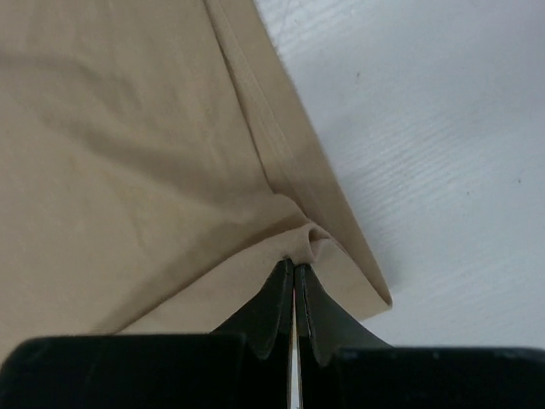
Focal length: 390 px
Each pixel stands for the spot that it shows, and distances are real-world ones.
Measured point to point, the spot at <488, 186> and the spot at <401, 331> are 3.8 in apart.
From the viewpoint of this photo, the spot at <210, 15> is 7.1 in away.
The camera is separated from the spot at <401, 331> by 8.8 in.
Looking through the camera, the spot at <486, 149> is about 7.3 in away.
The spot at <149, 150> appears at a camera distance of 8.0 in.
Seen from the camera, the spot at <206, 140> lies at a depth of 7.8 in.
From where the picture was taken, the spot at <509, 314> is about 8.4 in away.
